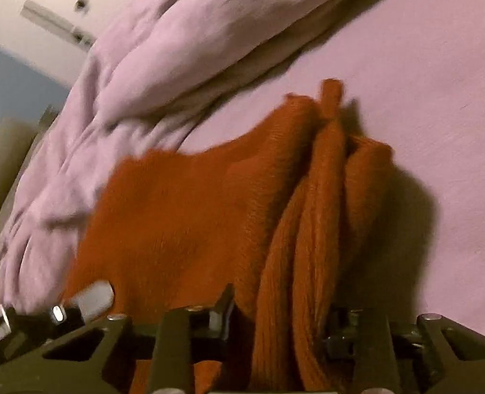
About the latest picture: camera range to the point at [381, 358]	2.6 inches
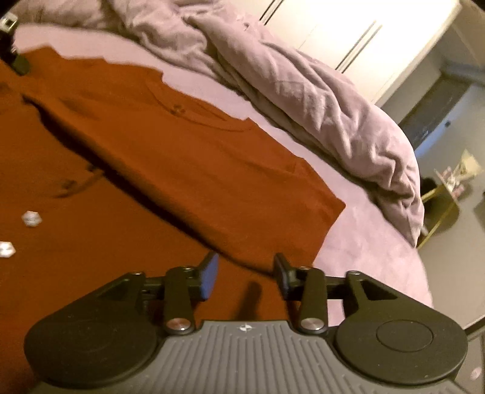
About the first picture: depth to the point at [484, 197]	5.0 inches
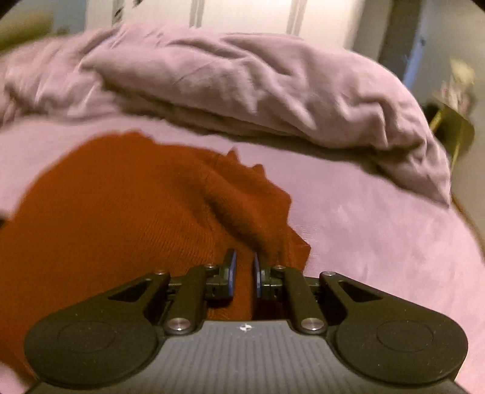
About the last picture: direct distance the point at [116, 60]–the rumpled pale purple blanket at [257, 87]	10.9 inches
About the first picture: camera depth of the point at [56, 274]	30.0 inches
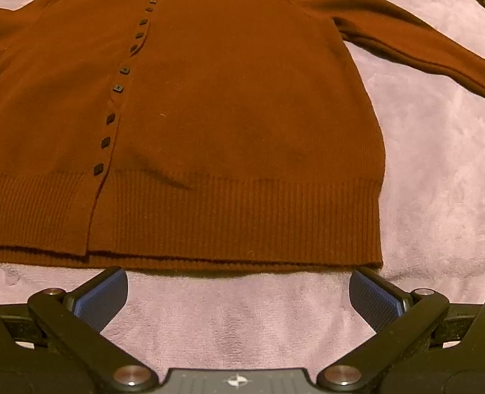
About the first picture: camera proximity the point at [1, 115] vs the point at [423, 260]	the point at [423, 260]
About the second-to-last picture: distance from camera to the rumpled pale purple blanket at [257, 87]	10.9 inches
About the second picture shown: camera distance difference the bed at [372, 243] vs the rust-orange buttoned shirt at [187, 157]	4.2 inches
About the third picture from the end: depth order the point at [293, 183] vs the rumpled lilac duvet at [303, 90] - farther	the rumpled lilac duvet at [303, 90]
